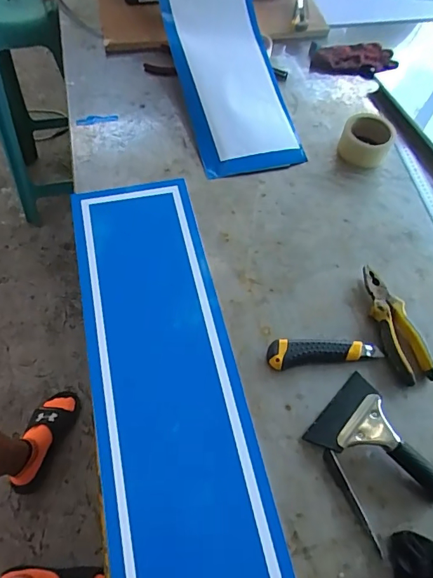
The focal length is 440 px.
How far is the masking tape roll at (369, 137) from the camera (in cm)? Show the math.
Opposite edges: (377, 114), (357, 167)
True span parallel to the image plane ≈ 10.8 cm
Span in the image = sqrt((377 - 357)^2 + (167 - 114)^2) = 57 px
Distance = focal length * true span / span in the image = 440 * 10.8 / 57 = 83.4 cm
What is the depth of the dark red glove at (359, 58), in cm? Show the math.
Opposite edges: (309, 61), (398, 62)
True span parallel to the image plane ≈ 20.1 cm
Span in the image = sqrt((398 - 309)^2 + (62 - 61)^2) = 89 px
Distance = focal length * true span / span in the image = 440 * 20.1 / 89 = 99.4 cm
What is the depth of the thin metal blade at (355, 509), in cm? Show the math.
Opposite edges: (326, 451), (381, 559)
True span parallel to the image plane ≈ 15.0 cm
Span in the image = sqrt((381 - 326)^2 + (559 - 451)^2) = 121 px
Distance = focal length * true span / span in the image = 440 * 15.0 / 121 = 54.5 cm
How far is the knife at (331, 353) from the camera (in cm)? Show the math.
Opposite edges: (266, 354), (384, 355)
True span parallel to the image plane ≈ 17.0 cm
Span in the image = sqrt((384 - 266)^2 + (355 - 354)^2) = 118 px
Distance = focal length * true span / span in the image = 440 * 17.0 / 118 = 63.4 cm
